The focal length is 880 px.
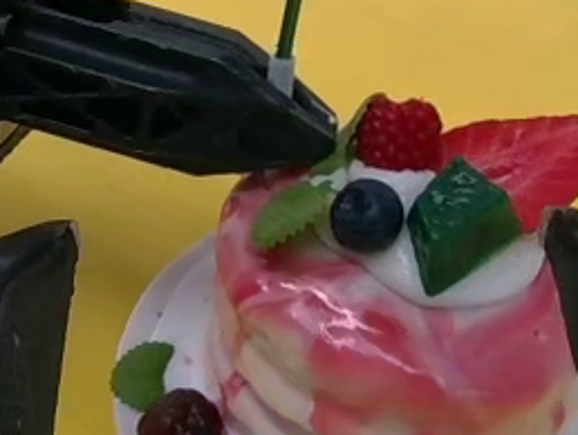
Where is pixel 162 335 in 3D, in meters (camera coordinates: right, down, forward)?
(-0.032, 0.029, 0.223)

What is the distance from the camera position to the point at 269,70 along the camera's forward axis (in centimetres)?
18.6

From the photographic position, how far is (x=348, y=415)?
17.4cm

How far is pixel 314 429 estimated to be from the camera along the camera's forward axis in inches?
7.03

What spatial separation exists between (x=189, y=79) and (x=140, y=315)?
0.074 metres

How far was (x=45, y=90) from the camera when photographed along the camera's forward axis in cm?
17.8

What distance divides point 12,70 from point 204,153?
0.044m

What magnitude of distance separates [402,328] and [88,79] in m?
0.079

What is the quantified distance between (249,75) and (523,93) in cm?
18.7

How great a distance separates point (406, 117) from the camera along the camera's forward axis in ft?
0.587

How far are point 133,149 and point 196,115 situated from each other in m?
0.016

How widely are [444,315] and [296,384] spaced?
33mm

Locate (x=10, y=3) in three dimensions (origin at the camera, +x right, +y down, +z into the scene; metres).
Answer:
(-0.057, -0.044, 0.174)

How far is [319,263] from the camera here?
17.3 cm

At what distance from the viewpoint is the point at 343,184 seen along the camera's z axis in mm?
179

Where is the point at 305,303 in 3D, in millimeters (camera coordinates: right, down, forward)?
(3, 16, 172)

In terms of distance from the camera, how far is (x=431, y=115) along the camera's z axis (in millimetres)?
181

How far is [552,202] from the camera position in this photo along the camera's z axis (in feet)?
0.577
